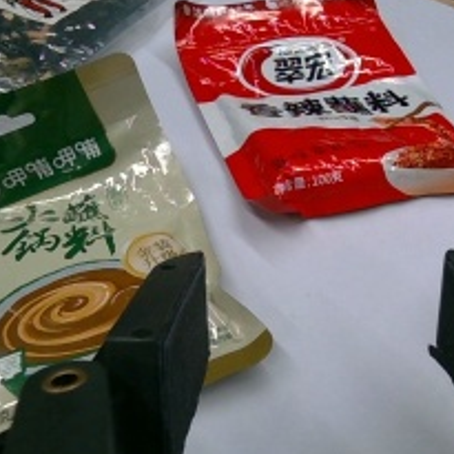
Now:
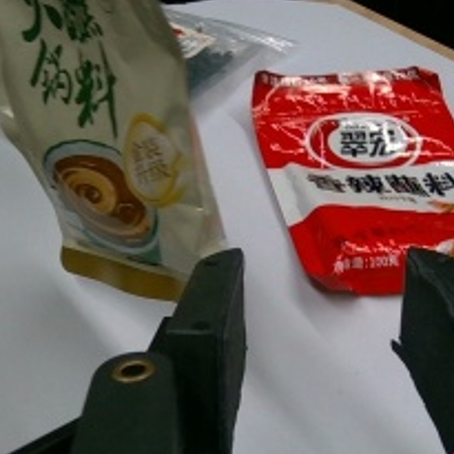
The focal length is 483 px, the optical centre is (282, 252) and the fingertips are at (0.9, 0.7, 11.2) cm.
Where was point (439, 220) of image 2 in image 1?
[383, 134]
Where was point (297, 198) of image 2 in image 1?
[232, 128]
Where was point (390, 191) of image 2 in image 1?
[331, 112]
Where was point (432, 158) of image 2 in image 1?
[373, 76]
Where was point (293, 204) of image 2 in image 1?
[228, 135]
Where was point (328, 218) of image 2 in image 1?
[265, 142]
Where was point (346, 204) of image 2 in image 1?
[283, 127]
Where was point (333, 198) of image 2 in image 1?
[269, 123]
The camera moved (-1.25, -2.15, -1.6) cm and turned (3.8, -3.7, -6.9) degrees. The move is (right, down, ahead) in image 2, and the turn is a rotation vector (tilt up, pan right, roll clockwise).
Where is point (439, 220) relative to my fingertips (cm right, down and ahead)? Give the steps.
In image 1: (383, 134)
Lens distortion: small
With the camera's turn undone = (383, 134) rotated by (-3.8, 3.7, 6.9) degrees = (426, 181)
Parallax in y = 181 − 220 = -39 px
Pixels from centre = 181 − 252 = -71 px
Depth = (focal length × move down − pixels from centre × move ahead) ÷ parallax = (483 × (-2.15) − (-71) × (-1.6)) ÷ (-39) = (-1038.45 − 113.6) ÷ (-39) = -1152.05 ÷ (-39) = 29.5 cm
Right of the camera = (x − centre x) × depth ÷ focal length = (439 − 282) × 29.5 ÷ 483 = 9.6 cm
Down from the camera = (y − centre y) × depth ÷ focal length = (220 − 252) × 29.5 ÷ 483 = -2.0 cm
Offset = (right, down, depth) − fingertips = (9.6, -2.0, 29.5) − (0.9, 0.7, 11.2) = (8.7, -2.7, 18.3) cm
Is that point where the fingertips would close? no
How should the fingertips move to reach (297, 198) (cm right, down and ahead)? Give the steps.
In image 1: (232, 128)
Lens distortion: small
With the camera's turn undone = (232, 128) rotated by (-3.8, 3.7, 6.9) degrees = (277, 159)
Parallax in y = 159 − 198 = -39 px
Pixels from centre = 159 − 252 = -93 px
Depth = (focal length × move down − pixels from centre × move ahead) ÷ parallax = (483 × (-2.15) − (-93) × (-1.6)) ÷ (-39) = (-1038.45 − 148.8) ÷ (-39) = -1187.25 ÷ (-39) = 30.4 cm
Right of the camera = (x − centre x) × depth ÷ focal length = (297 − 282) × 30.4 ÷ 483 = 0.9 cm
Down from the camera = (y − centre y) × depth ÷ focal length = (198 − 252) × 30.4 ÷ 483 = -3.4 cm
Offset = (right, down, depth) − fingertips = (0.9, -3.4, 30.4) − (0.9, 0.7, 11.2) = (0.0, -4.1, 19.2) cm
Is that point where the fingertips would close? no
